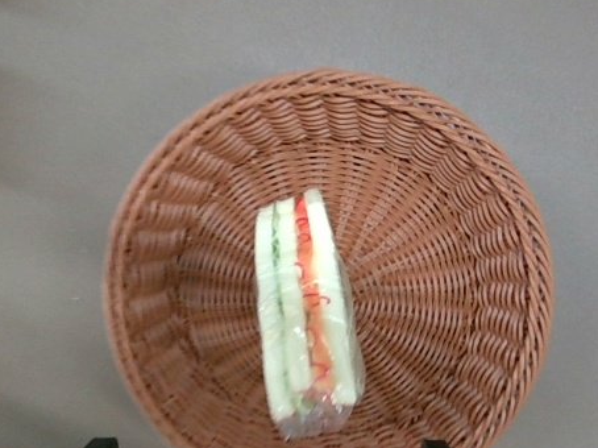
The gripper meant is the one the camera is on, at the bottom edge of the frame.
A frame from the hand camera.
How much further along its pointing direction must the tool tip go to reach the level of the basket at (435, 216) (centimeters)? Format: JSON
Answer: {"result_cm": 20.8}
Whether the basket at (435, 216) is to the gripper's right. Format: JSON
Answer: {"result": true}
